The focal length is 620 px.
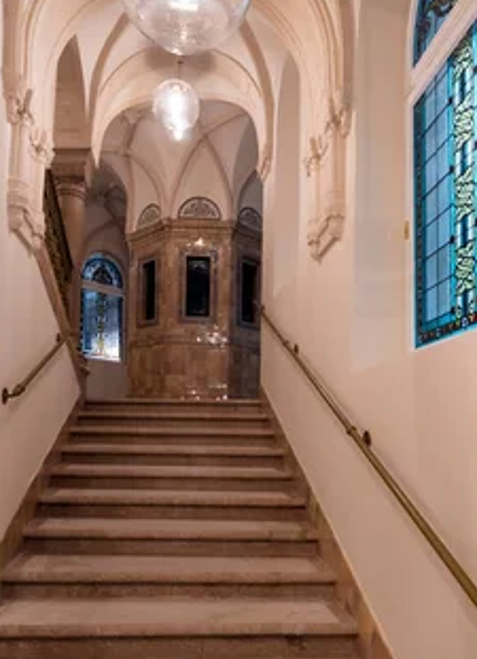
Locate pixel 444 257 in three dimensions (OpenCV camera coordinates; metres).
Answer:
(0.92, -0.32, 2.75)

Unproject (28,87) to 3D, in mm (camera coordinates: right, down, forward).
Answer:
(-1192, -1364, 3555)

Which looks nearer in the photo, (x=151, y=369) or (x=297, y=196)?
(x=297, y=196)

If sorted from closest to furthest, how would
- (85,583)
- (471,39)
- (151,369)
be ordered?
(471,39)
(85,583)
(151,369)

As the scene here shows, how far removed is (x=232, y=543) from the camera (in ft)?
11.4

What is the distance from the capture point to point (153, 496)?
12.4 feet

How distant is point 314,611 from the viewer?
2.91 meters

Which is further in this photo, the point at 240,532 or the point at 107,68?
the point at 107,68

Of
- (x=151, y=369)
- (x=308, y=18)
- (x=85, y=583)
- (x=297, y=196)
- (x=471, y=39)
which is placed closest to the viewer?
(x=471, y=39)

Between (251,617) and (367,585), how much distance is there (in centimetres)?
56

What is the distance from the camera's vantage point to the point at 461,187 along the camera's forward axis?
101 inches

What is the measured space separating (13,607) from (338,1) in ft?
11.6

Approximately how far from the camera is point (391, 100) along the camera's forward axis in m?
3.28

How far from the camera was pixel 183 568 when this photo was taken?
10.4 ft

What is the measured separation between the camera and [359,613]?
9.12 feet

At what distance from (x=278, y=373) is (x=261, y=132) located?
7.69 feet

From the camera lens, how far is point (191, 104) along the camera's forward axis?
16.2 feet

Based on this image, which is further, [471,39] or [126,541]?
[126,541]

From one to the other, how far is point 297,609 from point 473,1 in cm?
276

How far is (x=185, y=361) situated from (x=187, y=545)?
19.2 ft

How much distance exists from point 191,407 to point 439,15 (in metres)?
3.62

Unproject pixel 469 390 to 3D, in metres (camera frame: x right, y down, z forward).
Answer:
(0.73, 0.20, 1.94)

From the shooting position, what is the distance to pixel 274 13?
4287mm
